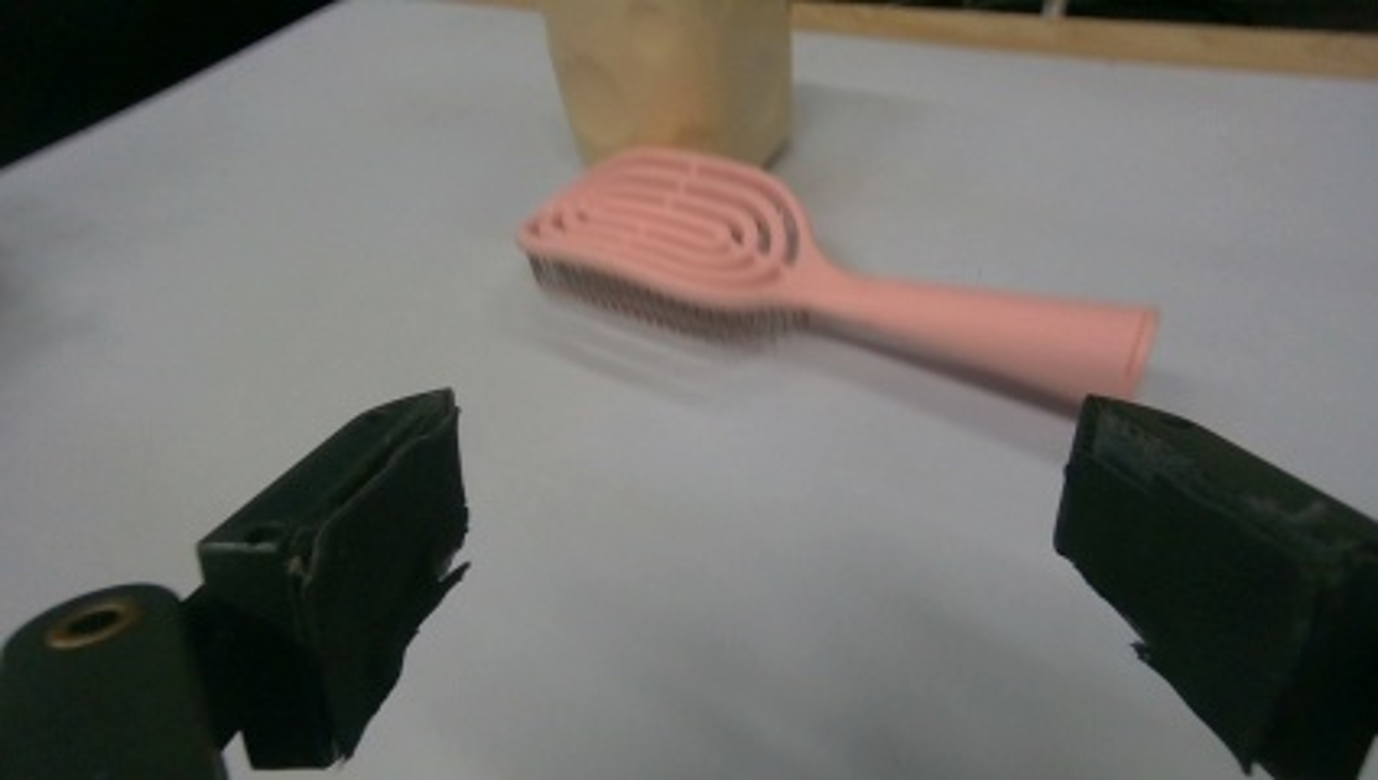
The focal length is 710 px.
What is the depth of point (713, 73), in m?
0.265
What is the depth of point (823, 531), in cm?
20.0
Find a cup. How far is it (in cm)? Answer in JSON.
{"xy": [671, 66], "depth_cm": 26.0}
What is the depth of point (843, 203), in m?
0.305
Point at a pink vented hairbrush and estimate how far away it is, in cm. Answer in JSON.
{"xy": [671, 235], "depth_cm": 25.3}
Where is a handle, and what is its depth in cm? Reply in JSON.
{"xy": [1064, 349], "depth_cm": 19.8}
